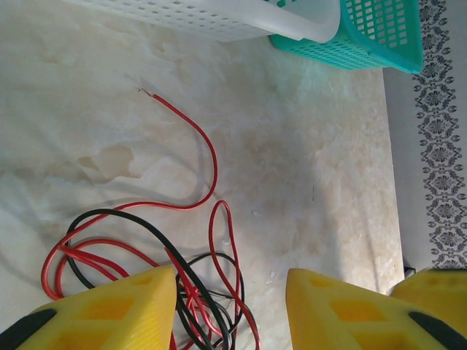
To move the teal basket at pixel <365, 47> to the centre of the picture, should it be slid right or left?
A: right
B: left
B
I want a half-size crop that includes the part of the teal basket at pixel <365, 47>. Which half do I discard, right or left?
A: left
B: right
A
